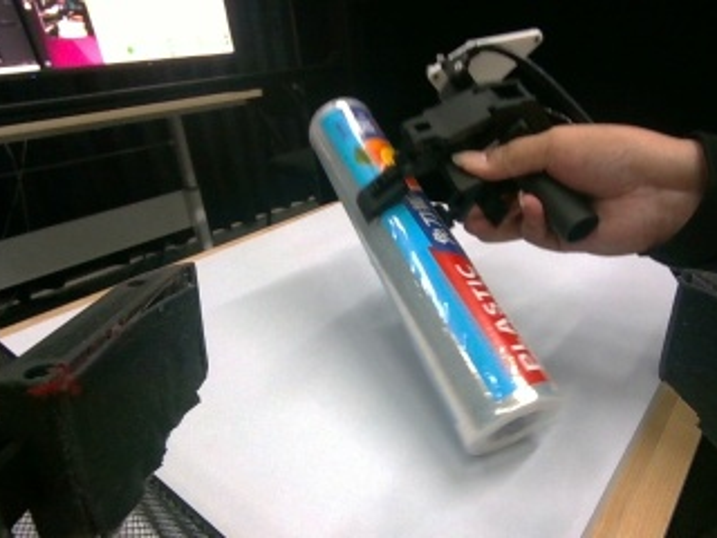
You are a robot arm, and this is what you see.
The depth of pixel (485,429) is 23.7 centimeters.
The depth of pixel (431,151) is 30.7 centimeters.
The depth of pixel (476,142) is 31.1 centimeters.
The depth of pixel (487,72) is 32.1 centimeters.
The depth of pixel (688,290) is 8.1 centimeters.
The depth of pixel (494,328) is 25.7 centimeters.
